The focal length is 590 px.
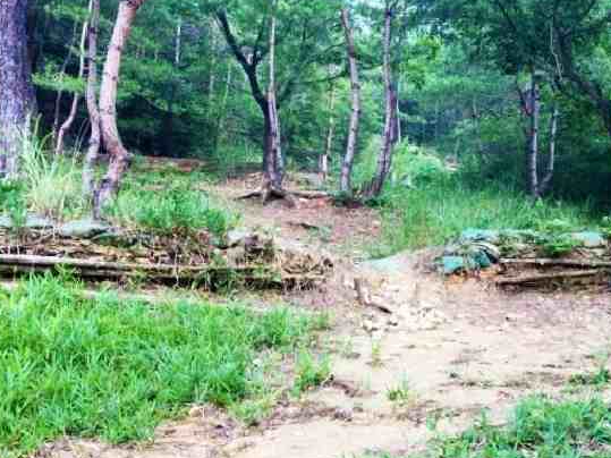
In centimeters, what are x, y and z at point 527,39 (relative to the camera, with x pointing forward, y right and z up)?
(928, 362, 309)

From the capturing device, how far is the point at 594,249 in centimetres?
618

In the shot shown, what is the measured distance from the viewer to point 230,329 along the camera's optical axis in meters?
4.07

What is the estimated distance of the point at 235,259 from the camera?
16.8 feet

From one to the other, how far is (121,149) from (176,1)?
4765mm

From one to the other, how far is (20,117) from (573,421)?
29.0 feet

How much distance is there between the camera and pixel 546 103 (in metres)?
10.9

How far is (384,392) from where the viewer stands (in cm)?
336

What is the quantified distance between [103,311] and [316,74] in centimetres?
922

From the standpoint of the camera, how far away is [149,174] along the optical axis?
12.1 meters

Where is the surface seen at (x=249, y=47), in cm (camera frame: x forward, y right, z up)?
(1119, -103, 344)

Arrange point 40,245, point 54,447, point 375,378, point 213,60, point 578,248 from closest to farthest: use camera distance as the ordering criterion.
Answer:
1. point 54,447
2. point 375,378
3. point 40,245
4. point 578,248
5. point 213,60

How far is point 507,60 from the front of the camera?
984 cm

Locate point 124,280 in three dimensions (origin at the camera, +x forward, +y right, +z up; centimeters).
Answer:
(481, -141, -40)

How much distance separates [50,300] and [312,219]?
203 inches

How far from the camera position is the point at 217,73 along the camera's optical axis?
587 inches

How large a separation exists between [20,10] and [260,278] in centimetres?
673

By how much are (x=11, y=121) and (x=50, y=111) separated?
9.55 metres

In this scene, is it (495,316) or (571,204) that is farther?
(571,204)

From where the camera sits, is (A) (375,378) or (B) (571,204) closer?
(A) (375,378)

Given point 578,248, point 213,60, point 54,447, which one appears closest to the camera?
point 54,447

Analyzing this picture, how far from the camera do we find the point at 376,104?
63.7 ft

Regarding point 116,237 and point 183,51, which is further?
point 183,51
